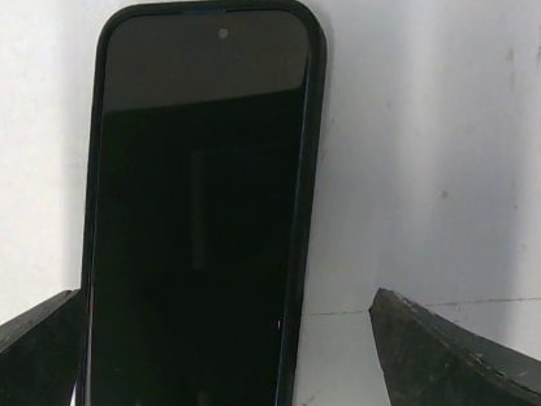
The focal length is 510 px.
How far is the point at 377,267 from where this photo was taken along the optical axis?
15.1cm

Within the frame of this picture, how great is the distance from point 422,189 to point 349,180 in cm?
2.1

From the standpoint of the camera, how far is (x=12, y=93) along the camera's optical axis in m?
0.190

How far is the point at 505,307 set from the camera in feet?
0.463

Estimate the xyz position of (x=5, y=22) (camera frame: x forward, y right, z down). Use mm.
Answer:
(191, -101, -69)

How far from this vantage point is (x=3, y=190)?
0.627 feet

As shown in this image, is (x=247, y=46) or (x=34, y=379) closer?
(x=34, y=379)

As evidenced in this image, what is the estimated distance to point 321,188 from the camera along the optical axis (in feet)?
0.511

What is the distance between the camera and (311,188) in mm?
153

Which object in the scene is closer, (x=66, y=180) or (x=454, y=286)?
(x=454, y=286)

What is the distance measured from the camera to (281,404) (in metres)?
0.152

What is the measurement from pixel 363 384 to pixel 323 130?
7.7 centimetres

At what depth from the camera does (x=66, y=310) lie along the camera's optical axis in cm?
12.9

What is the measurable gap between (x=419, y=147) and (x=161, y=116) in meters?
0.080

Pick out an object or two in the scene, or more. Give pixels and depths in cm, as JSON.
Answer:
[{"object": "black phone", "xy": [202, 228], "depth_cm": 16.0}]

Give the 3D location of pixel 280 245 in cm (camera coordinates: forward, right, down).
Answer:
(15.3, 0.3, 1.3)

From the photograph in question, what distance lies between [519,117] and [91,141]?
0.131 meters

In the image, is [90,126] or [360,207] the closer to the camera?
[360,207]
